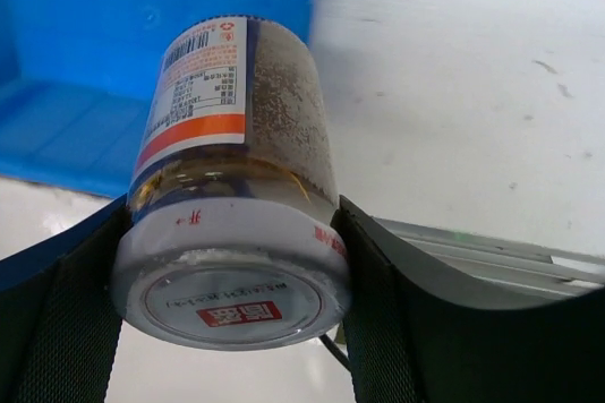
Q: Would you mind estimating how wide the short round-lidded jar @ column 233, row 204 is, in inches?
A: 2.2
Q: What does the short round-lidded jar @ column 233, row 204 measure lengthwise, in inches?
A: 4.2
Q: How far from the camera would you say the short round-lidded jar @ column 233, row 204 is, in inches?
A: 3.8
